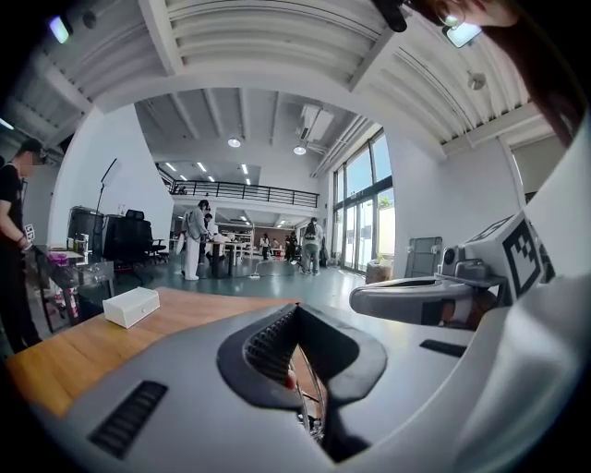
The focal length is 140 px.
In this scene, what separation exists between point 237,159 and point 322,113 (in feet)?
14.635

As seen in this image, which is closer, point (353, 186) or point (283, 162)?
point (353, 186)

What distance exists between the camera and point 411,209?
233.5 cm

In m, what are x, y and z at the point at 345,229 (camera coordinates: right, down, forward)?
(2.002, -0.277, 5.366)

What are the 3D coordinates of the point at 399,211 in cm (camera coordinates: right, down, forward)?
(228.2, -56.0, 263.3)

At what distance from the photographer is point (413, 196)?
90.07 inches

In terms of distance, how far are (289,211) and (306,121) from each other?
385.8 centimetres

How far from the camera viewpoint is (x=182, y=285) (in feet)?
6.328

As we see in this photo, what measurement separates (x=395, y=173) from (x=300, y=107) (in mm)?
4498

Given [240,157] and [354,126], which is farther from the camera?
[240,157]

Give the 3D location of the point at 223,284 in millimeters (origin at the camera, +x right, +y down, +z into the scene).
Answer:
(-1380, 908, 2409)

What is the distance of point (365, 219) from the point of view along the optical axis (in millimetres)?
4302

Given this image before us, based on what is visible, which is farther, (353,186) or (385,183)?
(353,186)

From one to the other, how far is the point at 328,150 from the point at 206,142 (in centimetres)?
601.9

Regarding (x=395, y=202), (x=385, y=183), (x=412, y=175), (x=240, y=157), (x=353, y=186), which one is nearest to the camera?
(x=412, y=175)

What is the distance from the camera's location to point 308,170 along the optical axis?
22.722 ft

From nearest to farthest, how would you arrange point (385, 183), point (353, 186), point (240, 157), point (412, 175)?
1. point (412, 175)
2. point (385, 183)
3. point (353, 186)
4. point (240, 157)

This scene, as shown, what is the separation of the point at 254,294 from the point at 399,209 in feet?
11.107

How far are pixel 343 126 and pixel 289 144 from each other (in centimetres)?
299.7

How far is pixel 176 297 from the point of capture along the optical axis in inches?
25.39

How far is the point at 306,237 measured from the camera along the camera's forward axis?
157.59 inches

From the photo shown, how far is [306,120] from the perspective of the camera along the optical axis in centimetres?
408.0

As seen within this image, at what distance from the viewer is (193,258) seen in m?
2.296
